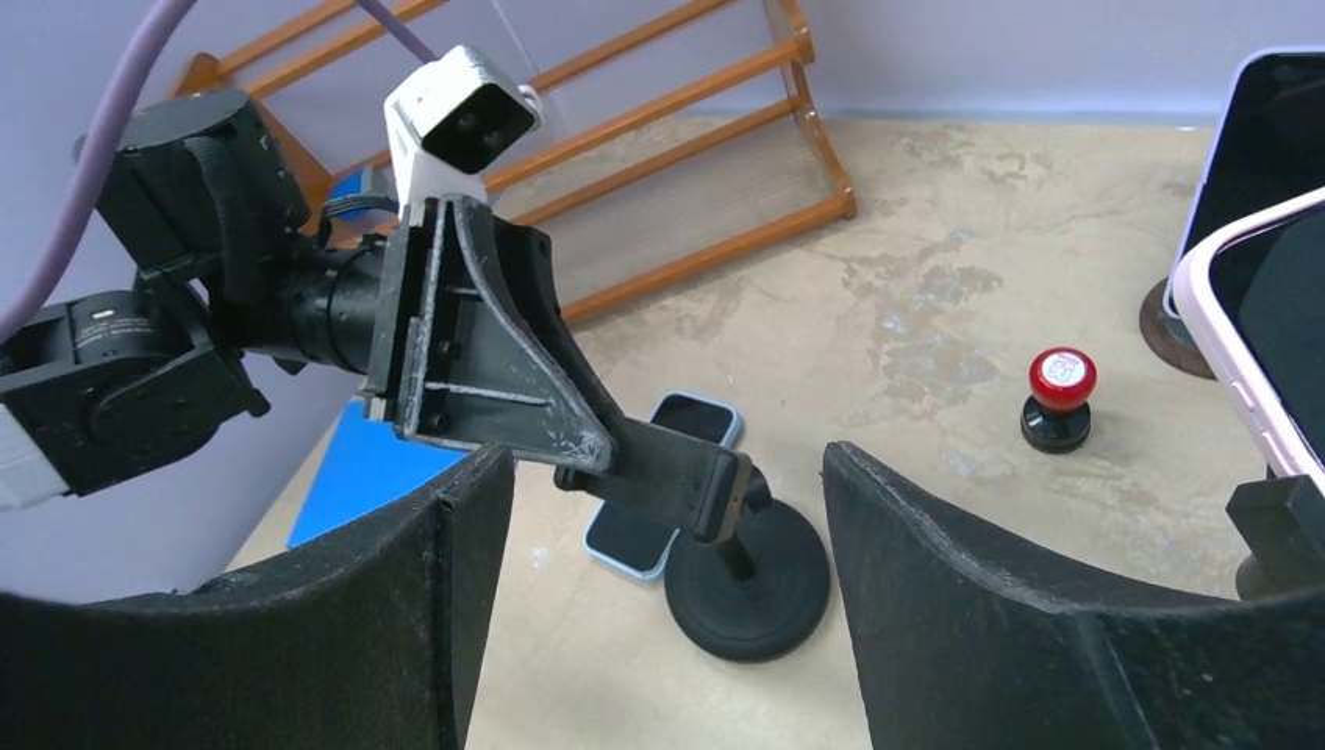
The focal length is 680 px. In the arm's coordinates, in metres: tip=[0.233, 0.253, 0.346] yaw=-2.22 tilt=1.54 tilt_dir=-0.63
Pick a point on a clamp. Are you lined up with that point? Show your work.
Clamp: at (688, 475)
Where the gripper would land if it went straight down: (880, 728)
Gap right in the image: about -0.033 m
Gap up in the image: about 0.053 m
Image right, in the arm's axes = (cos(yaw), sin(yaw)) = (cos(-2.22), sin(-2.22)) = (-0.605, -0.797)
Image up, in the arm's axes = (-sin(yaw), cos(yaw)) = (0.797, -0.605)
Move = gap right * image right + gap up * image up = -0.033 * (-0.605, -0.797) + 0.053 * (0.797, -0.605) = (0.062, -0.006) m
Target = tip + move = (0.233, 0.253) + (0.062, -0.006) = (0.295, 0.247) m
Distance to move = sqrt(0.062^2 + (-0.006)^2) = 0.062 m
Lined up (within 0.02 m)? 0.062 >= 0.02, so no
